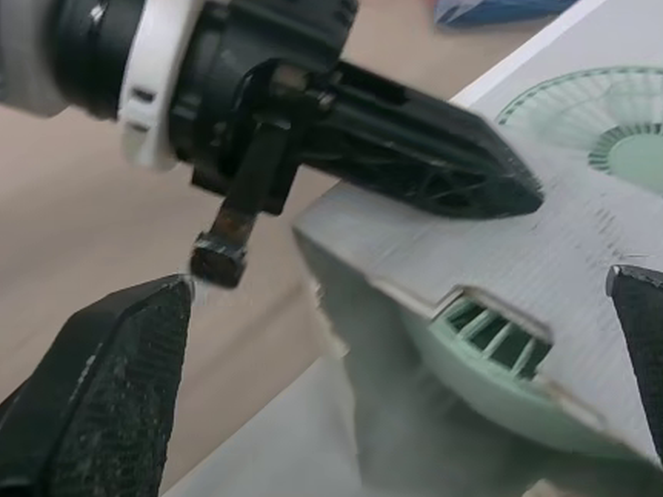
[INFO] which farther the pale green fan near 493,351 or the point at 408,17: the point at 408,17
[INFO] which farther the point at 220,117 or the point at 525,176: the point at 525,176
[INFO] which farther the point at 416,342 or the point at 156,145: the point at 416,342
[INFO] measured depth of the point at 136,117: 144 mm
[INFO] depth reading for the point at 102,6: 144 mm
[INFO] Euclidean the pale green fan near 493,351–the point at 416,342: 28 mm
